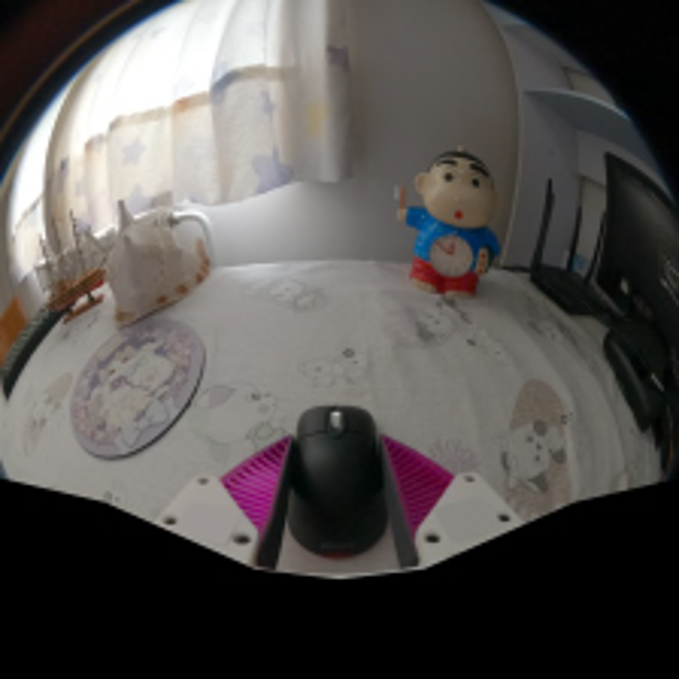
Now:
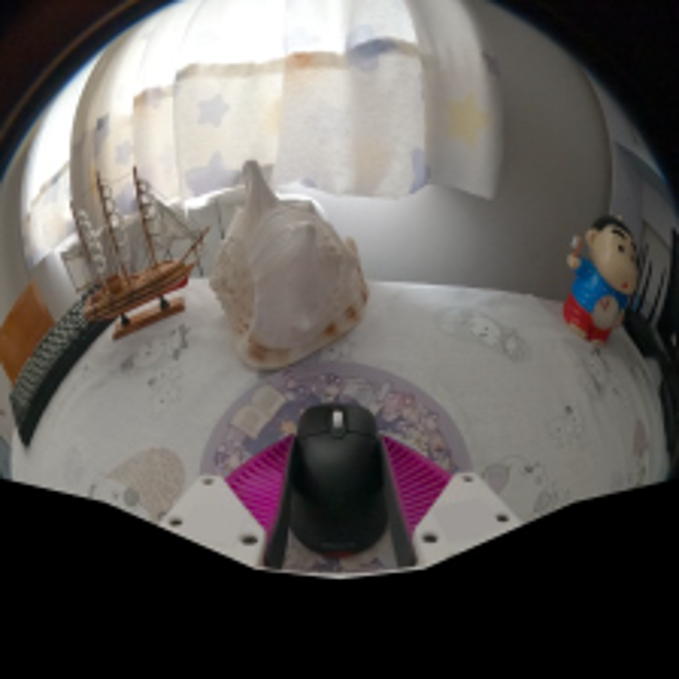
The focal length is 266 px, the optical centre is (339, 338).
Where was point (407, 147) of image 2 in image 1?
[247, 157]
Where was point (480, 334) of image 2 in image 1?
[277, 294]
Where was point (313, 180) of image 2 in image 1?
[194, 197]
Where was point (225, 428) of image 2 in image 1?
[95, 359]
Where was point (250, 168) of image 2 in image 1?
[119, 205]
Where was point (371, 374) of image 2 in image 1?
[172, 325]
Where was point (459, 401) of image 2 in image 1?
[220, 339]
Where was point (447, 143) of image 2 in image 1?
[303, 143]
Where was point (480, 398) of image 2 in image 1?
[239, 338]
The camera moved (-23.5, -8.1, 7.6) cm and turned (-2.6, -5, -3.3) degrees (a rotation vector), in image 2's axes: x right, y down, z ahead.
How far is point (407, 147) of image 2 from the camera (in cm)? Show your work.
Same point in image 1: (247, 157)
Lens distortion: too large to triangulate
Depth ≈ 33.3 cm
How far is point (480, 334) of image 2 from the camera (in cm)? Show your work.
Same point in image 1: (277, 294)
Lens distortion: too large to triangulate
Depth ≈ 30.7 cm
